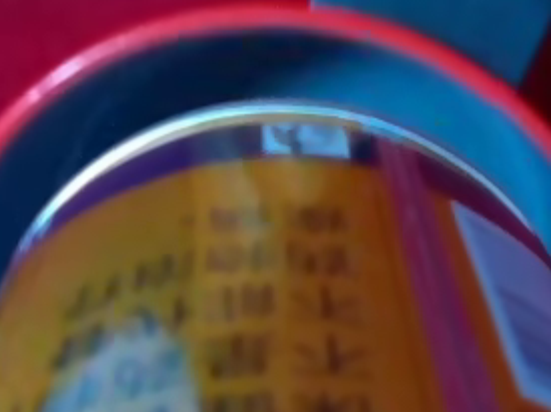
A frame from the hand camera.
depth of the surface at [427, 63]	9.1 in
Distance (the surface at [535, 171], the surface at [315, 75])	2.6 in
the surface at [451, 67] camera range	9.1 in
